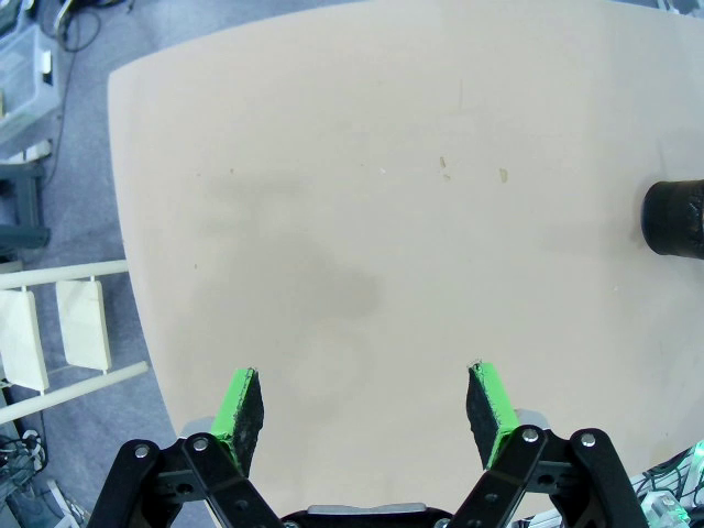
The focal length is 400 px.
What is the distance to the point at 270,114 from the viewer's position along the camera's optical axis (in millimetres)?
337

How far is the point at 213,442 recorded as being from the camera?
0.330 ft

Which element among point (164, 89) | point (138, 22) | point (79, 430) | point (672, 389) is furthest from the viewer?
point (79, 430)

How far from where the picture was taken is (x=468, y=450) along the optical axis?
1.238ft

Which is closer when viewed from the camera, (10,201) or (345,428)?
(345,428)

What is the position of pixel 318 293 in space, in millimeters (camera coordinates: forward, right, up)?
(358, -30, -21)

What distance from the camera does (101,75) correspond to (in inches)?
44.67

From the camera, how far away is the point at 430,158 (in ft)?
1.114

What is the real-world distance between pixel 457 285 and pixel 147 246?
0.976 feet

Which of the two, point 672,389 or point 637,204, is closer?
point 637,204

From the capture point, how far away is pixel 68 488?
4.467ft

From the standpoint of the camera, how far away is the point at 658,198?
1.034 ft

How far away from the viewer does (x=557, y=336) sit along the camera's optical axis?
14.11 inches

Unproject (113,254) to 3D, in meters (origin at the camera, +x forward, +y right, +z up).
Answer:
(1.205, -0.817, 0.052)

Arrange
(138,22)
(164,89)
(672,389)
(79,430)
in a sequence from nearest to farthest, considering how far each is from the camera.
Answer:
(164,89), (672,389), (138,22), (79,430)

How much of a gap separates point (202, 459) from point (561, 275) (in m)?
0.356

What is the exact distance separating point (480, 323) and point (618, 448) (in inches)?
10.54

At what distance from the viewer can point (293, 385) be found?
371mm

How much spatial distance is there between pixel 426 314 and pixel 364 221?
101 mm

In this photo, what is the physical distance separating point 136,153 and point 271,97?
146 millimetres

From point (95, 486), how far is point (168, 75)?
182.5 cm

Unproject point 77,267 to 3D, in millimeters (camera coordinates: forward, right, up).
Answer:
(983, -807, 6)
